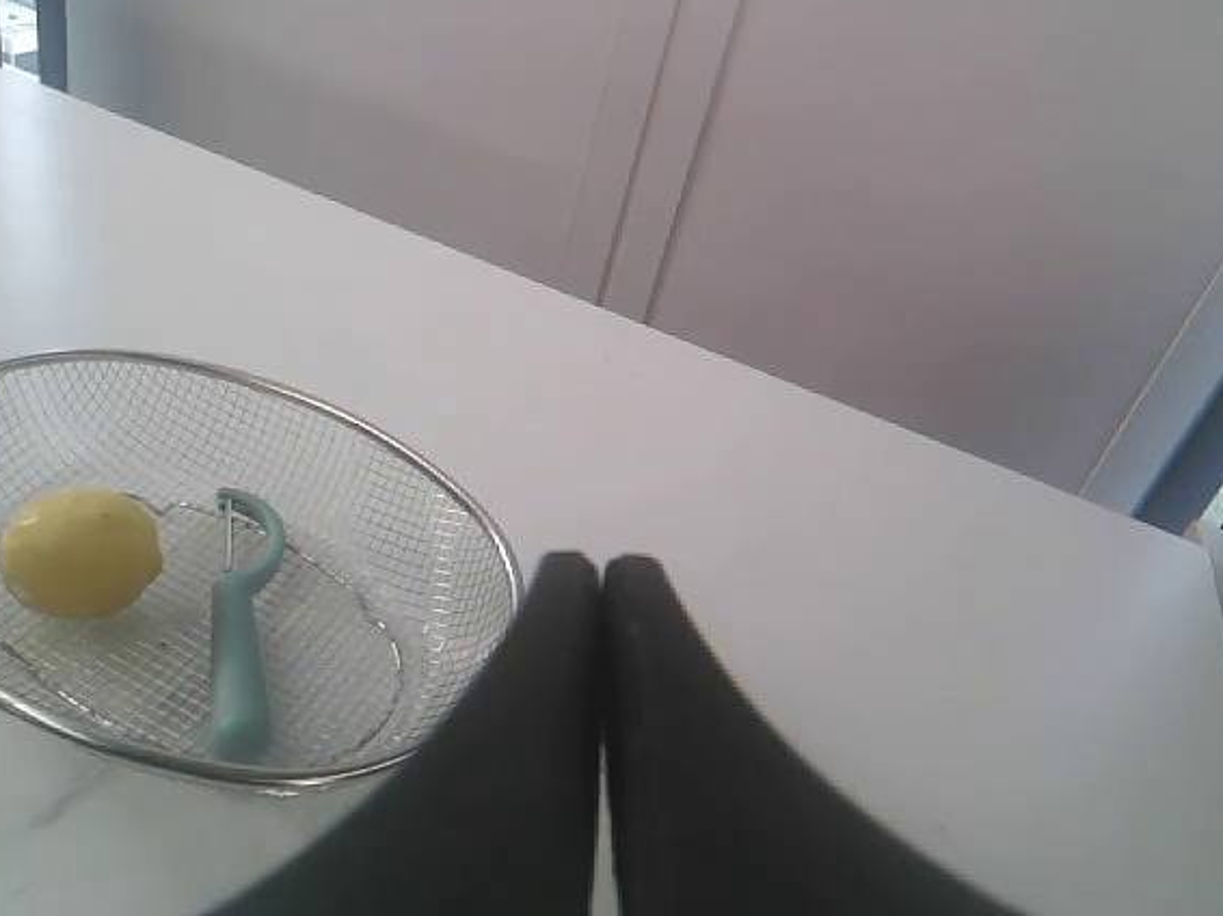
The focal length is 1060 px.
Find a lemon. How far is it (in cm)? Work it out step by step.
Pixel: (78, 549)
Opposite edges: (79, 491), (79, 616)
Span in the image = 616 − 491 = 125 px
True span ≈ 5.5 cm
Depth = focal length × true span ÷ span in the image = 1060 × 5.5 ÷ 125 = 46.6 cm
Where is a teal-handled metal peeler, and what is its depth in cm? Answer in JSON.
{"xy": [240, 716], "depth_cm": 45.0}
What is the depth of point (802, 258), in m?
1.24
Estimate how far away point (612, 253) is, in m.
1.31
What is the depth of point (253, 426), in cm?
57.9
